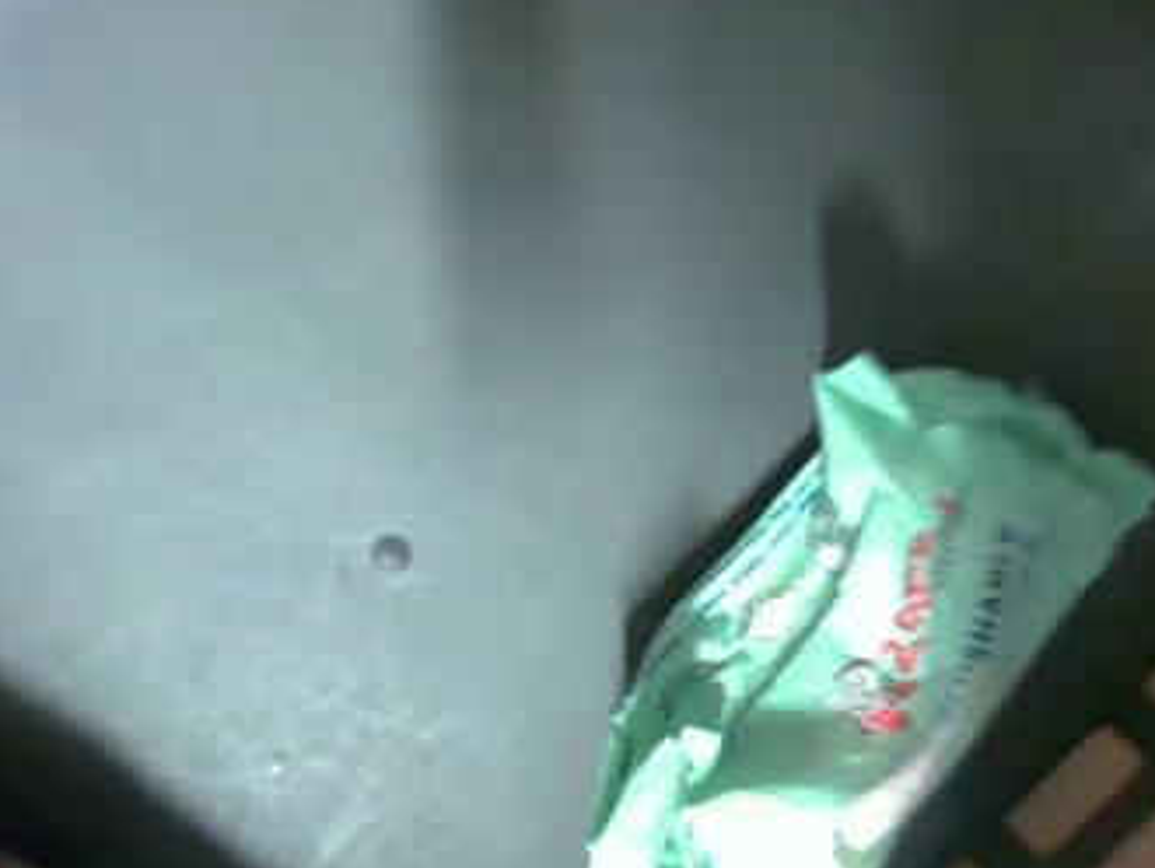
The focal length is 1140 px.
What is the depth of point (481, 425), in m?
0.196
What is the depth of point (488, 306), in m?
0.190
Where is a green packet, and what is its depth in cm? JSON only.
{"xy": [841, 656], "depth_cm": 18.0}
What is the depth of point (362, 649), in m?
0.204
